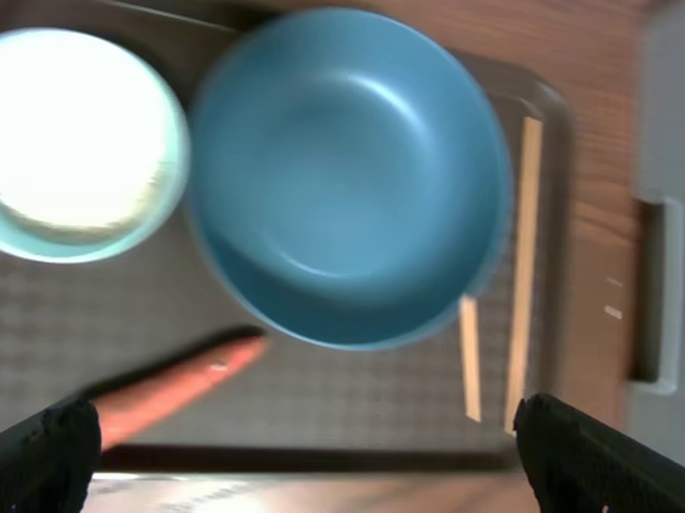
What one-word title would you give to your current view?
Tableware
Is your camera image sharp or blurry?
The image is rather blurry, with soft edges throughout.
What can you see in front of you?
Two bowls, an orange-red object, two thin sticks, a dark tray
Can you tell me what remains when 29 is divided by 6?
The remainder is 5.
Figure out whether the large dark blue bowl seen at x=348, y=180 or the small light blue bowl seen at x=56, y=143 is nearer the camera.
The small light blue bowl.
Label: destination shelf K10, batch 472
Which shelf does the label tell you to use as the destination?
The label gives shelf K10 as the destination.
